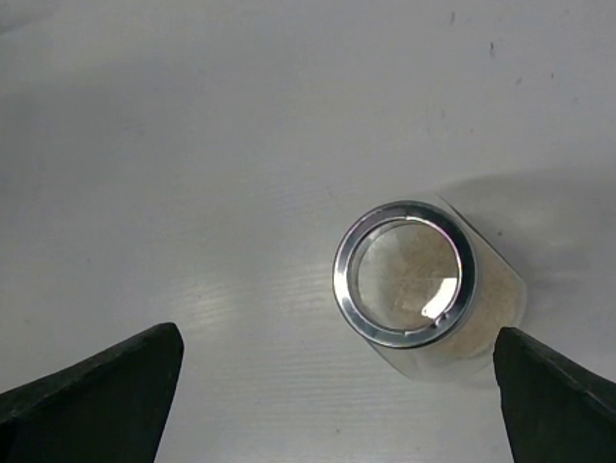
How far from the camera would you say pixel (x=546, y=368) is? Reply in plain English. The depth of pixel (x=546, y=368) is 10 cm.
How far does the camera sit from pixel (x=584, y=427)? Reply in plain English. Along the camera's viewing axis, pixel (x=584, y=427) is 8 cm out.
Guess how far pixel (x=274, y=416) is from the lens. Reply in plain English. Pixel (x=274, y=416) has a depth from the camera of 37 cm.
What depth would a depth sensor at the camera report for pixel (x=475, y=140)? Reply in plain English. From the viewpoint of this photo, pixel (x=475, y=140) is 35 cm away.
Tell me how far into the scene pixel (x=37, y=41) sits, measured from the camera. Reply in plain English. Pixel (x=37, y=41) sits 52 cm from the camera.
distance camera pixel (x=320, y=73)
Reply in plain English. Pixel (x=320, y=73) appears at a camera distance of 40 cm.
